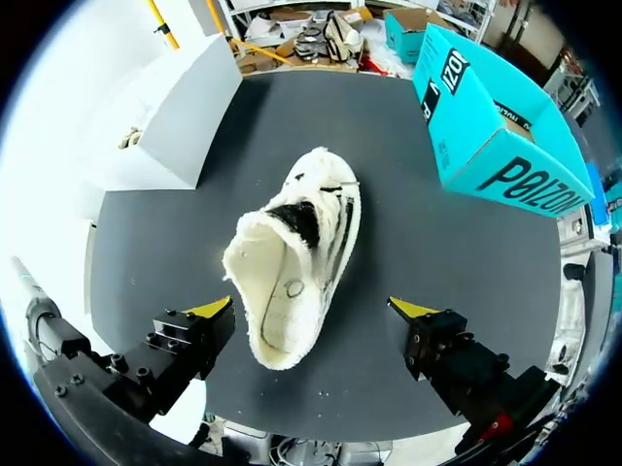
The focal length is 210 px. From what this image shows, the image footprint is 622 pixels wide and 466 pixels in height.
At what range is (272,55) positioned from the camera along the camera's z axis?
1.31 meters

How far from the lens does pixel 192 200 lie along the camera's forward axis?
295 mm

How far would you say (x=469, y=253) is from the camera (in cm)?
23.4

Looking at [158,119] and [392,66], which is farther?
[392,66]

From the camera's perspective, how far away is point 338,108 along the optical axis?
1.022ft

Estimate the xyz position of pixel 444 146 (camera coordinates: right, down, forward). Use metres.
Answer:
(0.195, -0.125, 0.238)

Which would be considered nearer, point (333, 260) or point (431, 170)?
point (333, 260)

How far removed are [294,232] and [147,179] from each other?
310 mm

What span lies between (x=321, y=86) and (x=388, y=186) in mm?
244

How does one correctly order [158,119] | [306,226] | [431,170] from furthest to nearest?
[431,170] → [158,119] → [306,226]

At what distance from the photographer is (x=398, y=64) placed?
3.270 ft

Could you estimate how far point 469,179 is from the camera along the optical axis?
21.0cm

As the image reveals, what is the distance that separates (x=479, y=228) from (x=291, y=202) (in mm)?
285

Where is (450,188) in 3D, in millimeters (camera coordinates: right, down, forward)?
(206, -62, 251)

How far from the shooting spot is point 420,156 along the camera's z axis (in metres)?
0.28

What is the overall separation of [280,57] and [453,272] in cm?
198.1

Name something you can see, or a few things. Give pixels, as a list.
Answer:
- teal box (486, 126)

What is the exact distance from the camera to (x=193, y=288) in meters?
0.26
